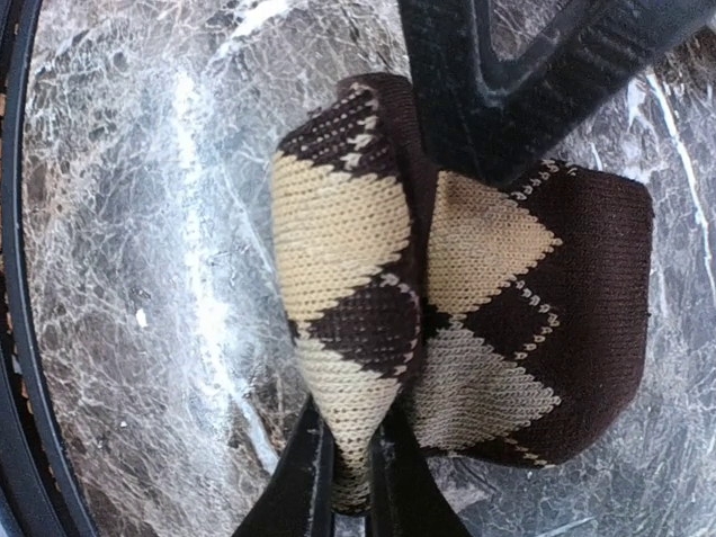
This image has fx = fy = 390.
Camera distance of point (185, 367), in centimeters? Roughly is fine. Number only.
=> 9
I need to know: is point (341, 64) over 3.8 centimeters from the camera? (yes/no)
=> Yes
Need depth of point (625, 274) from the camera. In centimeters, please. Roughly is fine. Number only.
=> 8
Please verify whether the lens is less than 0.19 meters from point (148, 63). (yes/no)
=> Yes
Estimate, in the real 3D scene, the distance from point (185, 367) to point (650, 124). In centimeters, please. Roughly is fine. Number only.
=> 17
